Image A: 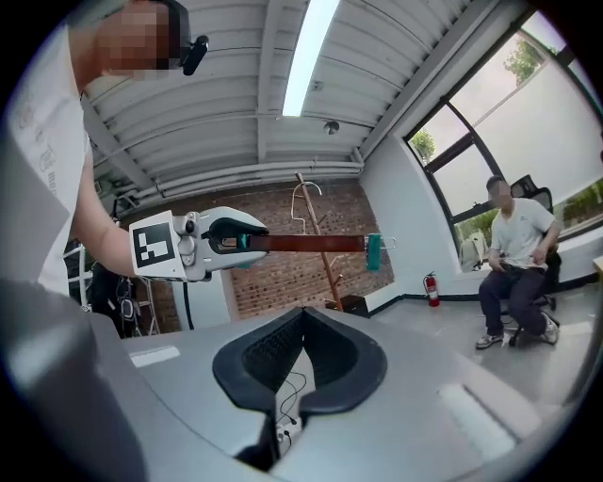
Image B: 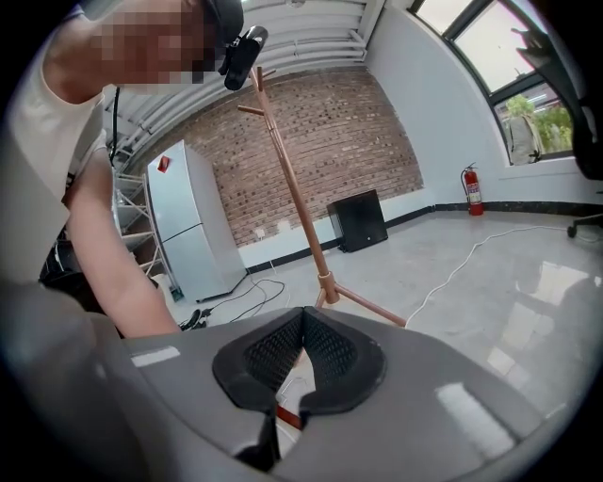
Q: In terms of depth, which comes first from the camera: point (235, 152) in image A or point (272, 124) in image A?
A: Point (272, 124) in image A is closer.
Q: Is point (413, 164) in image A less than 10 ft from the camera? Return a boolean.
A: True
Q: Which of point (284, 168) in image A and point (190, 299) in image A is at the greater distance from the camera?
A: I think point (284, 168) in image A.
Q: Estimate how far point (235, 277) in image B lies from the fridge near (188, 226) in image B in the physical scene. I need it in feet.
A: Somewhere around 2.1 ft.
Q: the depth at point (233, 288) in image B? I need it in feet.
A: It's about 3.9 ft away.
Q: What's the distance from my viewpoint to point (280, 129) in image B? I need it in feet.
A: 4.8 ft from the camera.
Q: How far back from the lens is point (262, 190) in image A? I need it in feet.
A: About 7.1 ft from the camera.
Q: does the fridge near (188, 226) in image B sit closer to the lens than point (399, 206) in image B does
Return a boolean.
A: True
